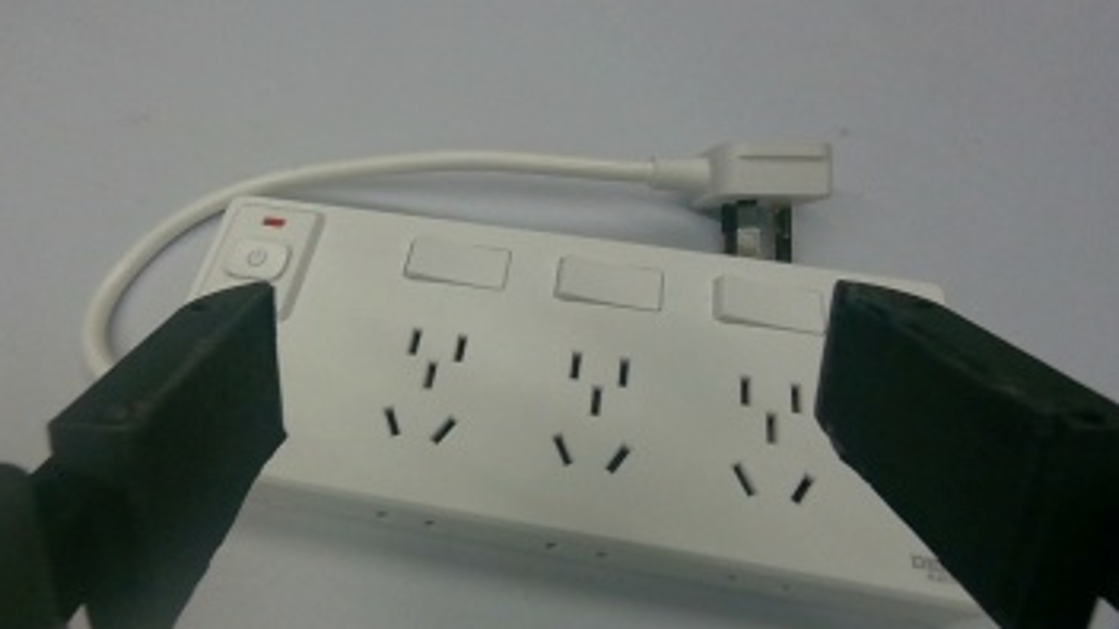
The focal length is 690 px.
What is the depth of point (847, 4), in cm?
29.3
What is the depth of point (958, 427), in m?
0.07
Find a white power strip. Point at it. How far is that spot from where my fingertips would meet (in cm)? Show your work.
Where the fingertips would meet: at (539, 315), depth ≈ 11.2 cm
White power strip: at (548, 385), depth ≈ 18.2 cm
Ahead = object depth − fingertip depth = 18.2 − 11.2 = 7.0 cm
Right of the fingertips ≈ 0.8 cm
Down from the fingertips ≈ 2.3 cm
Straight-line distance = √(ahead² + right² + down²) = √(7.0² + 0.8² + 2.3²) = 7.4 cm
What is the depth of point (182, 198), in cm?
25.3
